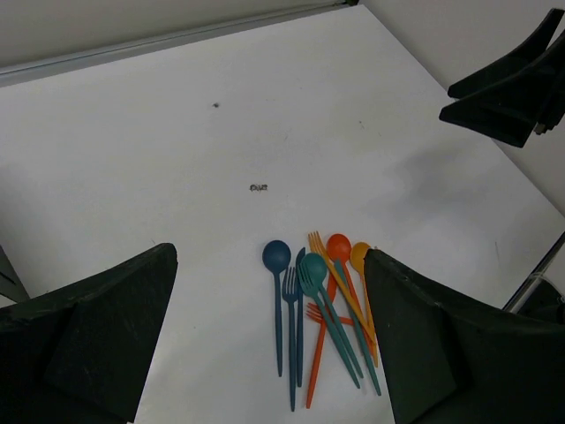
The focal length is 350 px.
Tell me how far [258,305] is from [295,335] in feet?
0.205

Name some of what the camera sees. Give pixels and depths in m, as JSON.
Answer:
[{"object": "blue spoon", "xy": [276, 256], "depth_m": 0.480}]

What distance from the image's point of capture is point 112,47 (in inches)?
22.86

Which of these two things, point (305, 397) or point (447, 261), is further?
point (447, 261)

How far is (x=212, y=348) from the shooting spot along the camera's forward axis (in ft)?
1.377

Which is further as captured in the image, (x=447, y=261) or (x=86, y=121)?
(x=447, y=261)

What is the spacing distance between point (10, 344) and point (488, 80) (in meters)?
0.465

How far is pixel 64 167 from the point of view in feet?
1.521

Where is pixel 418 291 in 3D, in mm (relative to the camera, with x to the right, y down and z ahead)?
(37, 21, 94)

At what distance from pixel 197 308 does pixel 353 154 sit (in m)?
0.381

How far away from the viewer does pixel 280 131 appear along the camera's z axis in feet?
1.977

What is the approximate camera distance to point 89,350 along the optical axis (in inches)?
3.33

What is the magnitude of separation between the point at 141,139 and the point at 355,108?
40.6 centimetres

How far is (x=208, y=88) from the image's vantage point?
59.8 centimetres

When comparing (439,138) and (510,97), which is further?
(439,138)

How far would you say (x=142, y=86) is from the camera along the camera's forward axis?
1.835 feet

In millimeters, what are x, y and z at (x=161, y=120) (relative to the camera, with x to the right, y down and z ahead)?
(-190, -148, 541)

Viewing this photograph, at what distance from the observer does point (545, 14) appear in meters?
0.617
